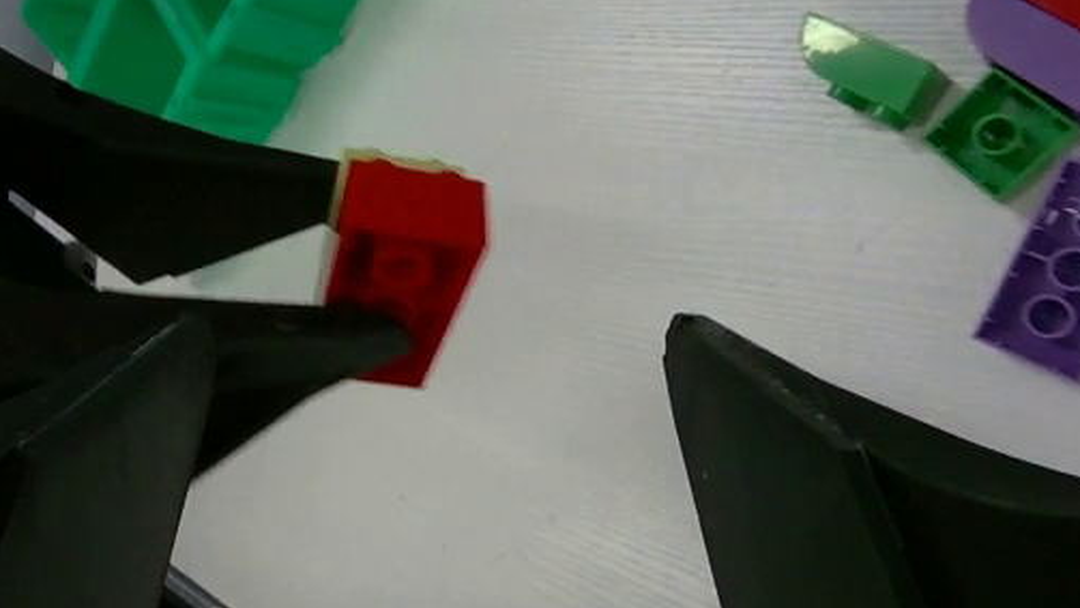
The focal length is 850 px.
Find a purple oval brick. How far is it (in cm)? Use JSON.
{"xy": [1016, 35], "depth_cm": 26.1}
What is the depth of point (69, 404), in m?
0.100
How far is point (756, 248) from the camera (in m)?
0.341
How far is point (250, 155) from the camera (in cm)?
21.9
